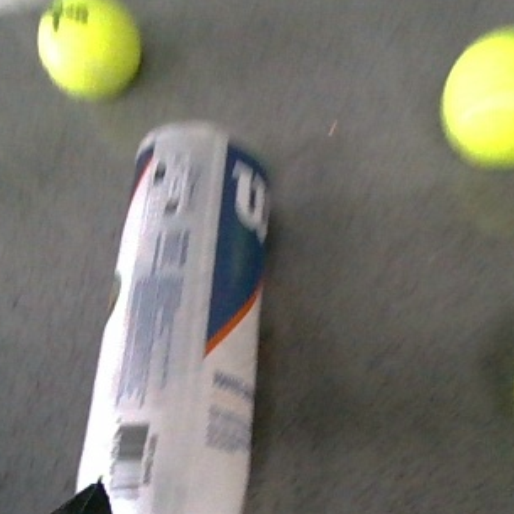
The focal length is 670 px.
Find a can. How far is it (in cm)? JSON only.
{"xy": [167, 440], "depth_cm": 27.7}
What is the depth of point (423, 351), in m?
0.337
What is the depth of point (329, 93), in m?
0.439
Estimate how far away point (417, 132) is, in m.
0.404
